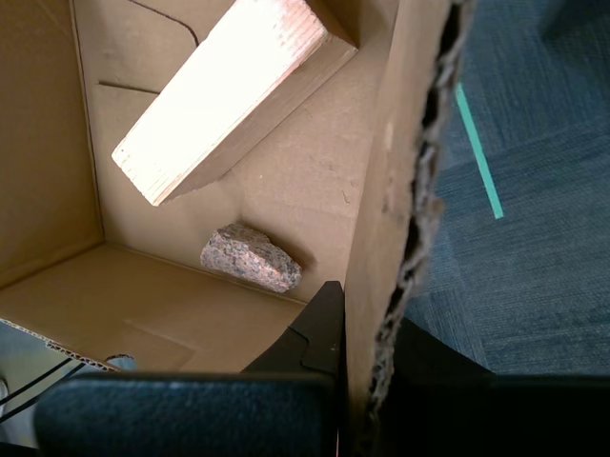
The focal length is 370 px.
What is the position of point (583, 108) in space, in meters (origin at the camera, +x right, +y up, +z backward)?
(0.138, 0.063, -0.185)

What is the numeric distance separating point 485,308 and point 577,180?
91 millimetres

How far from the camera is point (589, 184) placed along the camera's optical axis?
0.194 metres

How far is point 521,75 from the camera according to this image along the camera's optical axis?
189 mm

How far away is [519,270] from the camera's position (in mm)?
220

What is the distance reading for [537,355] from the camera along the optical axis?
23.1 cm

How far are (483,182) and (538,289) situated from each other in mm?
74

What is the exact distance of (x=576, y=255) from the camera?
0.207m

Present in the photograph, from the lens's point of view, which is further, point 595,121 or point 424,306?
point 424,306

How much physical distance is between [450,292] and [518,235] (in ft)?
0.180

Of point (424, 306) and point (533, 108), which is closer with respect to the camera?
point (533, 108)

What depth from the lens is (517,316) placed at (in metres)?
0.228

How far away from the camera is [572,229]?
20.4cm

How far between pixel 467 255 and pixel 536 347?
0.072 m

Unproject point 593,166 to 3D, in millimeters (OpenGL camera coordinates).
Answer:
(147, 34, -191)

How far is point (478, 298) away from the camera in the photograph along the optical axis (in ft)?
0.763

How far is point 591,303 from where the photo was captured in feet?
0.693

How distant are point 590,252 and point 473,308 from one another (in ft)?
0.236

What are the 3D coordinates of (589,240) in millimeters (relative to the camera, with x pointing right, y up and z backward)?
(153, -5, -202)

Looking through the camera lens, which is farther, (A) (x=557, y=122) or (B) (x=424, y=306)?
(B) (x=424, y=306)

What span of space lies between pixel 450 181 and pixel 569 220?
0.067 meters
